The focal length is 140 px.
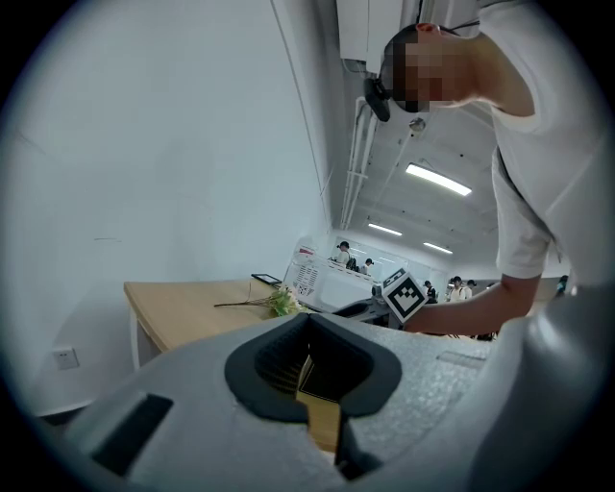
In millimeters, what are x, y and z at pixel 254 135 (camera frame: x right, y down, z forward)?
(-289, -595, 659)

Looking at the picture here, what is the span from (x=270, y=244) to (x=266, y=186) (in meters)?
0.542

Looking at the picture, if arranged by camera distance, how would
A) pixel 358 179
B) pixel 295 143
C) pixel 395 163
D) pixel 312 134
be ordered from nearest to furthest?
pixel 295 143
pixel 312 134
pixel 395 163
pixel 358 179

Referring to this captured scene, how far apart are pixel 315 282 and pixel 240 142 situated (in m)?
0.803

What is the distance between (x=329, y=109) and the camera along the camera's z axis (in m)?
1.529

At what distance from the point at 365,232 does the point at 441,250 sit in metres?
3.307

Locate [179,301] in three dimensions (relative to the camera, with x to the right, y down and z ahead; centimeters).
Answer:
(-37.0, 16.7, 32.3)

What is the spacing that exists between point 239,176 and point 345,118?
262.8 cm

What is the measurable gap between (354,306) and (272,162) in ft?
3.270

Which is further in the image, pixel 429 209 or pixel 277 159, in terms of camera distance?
pixel 429 209

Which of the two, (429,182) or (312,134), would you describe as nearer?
(312,134)

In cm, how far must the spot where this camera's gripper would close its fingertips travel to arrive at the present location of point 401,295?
18.3

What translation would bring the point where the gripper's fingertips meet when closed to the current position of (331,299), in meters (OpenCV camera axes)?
(0.110, 0.221, 0.571)

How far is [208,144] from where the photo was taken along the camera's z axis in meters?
0.455

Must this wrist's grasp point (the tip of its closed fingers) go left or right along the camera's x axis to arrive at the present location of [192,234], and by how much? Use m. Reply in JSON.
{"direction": "left", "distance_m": 0.513}

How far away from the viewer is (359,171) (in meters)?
2.397

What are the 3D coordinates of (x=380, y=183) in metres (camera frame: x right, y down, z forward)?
(2.087, -1.738, 3.726)

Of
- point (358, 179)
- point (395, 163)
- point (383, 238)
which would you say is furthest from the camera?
point (383, 238)

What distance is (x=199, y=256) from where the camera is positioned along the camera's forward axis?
0.610 metres

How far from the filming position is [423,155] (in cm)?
221.8

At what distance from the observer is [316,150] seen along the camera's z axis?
5.190 feet

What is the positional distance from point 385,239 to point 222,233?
17.947 feet

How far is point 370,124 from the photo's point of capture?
1389mm

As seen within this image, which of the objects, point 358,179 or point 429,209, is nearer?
point 358,179

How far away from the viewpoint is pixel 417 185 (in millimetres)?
3129

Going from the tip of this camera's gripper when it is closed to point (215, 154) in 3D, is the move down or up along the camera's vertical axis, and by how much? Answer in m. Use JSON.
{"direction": "up", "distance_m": 0.442}

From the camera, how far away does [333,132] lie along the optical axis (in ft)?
6.608
